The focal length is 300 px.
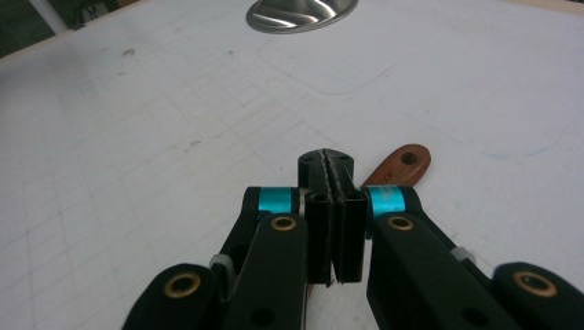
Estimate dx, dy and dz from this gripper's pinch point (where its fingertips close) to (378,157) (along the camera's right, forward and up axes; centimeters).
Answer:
(5.0, 9.2, 1.1)

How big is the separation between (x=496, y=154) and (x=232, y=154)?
181 mm

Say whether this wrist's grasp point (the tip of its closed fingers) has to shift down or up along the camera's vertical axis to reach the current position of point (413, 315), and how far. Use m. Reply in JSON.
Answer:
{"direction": "down", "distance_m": 0.019}

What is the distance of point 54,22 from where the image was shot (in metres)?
1.75

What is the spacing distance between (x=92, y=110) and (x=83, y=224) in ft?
0.51

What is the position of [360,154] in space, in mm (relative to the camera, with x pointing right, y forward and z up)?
(48, 209, 7)

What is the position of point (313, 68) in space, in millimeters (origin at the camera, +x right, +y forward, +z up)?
(21, 292, 94)

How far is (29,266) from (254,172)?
161mm

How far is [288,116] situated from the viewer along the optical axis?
0.822 ft

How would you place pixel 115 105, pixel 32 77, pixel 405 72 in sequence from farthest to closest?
pixel 32 77, pixel 115 105, pixel 405 72

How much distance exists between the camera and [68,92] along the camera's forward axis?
13.88 inches

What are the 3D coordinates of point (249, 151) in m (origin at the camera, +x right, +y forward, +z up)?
(-0.032, 0.231, 0.010)

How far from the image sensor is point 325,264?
0.249 feet

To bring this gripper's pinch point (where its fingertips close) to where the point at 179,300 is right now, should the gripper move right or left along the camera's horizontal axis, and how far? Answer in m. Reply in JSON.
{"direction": "left", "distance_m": 0.027}

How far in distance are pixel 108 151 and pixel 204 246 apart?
14.8 cm

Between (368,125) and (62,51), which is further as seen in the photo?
(62,51)

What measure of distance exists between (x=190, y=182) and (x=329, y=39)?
215mm

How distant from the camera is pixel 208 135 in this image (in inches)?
9.93

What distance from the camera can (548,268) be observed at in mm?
142

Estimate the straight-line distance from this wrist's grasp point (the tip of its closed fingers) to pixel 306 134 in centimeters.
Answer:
12.4

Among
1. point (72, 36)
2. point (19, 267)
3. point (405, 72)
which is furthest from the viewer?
point (72, 36)

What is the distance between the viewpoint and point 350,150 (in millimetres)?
213

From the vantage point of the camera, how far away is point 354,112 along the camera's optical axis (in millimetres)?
239

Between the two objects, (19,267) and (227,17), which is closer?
(19,267)

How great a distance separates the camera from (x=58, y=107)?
0.33 m

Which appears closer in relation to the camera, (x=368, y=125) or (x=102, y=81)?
(x=368, y=125)

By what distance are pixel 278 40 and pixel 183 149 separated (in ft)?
0.58
